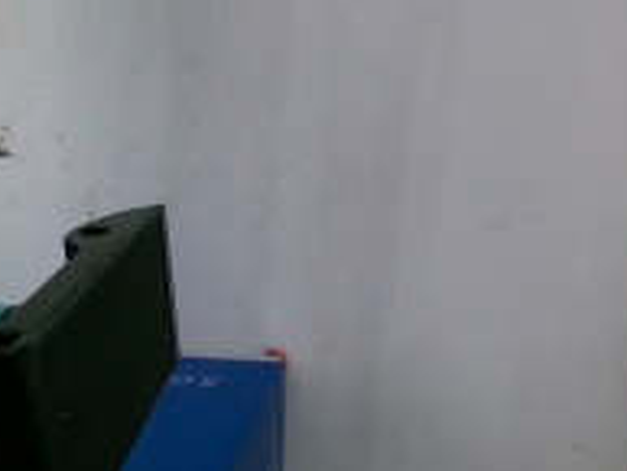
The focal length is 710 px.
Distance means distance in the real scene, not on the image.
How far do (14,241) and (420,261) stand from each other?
0.529 ft

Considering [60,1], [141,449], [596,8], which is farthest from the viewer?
[60,1]

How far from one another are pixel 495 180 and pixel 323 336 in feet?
0.30

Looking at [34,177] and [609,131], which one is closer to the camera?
[609,131]

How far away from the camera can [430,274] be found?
0.891 ft

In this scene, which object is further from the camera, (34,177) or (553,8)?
(34,177)

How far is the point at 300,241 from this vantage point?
0.28 metres

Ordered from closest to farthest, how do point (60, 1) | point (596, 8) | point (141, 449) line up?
point (141, 449)
point (596, 8)
point (60, 1)

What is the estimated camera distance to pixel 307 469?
0.29 m

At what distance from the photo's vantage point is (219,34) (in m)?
0.27

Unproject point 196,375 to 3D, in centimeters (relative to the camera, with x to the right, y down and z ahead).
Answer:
(-4.3, 5.2, 26.9)

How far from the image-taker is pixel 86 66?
10.93 inches

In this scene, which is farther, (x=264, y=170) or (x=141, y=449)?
(x=264, y=170)

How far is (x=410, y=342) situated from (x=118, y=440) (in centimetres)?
20.0

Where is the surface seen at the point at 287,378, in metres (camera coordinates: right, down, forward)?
(-0.010, 0.057, 0.284)

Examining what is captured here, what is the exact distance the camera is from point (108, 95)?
0.913ft

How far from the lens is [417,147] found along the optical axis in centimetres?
26.7

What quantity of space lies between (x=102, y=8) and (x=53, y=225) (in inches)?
3.41

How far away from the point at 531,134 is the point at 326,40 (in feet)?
0.28

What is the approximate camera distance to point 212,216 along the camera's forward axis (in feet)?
0.92

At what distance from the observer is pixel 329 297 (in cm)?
27.8

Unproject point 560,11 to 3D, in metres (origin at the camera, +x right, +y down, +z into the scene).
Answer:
(0.093, -0.084, 0.254)
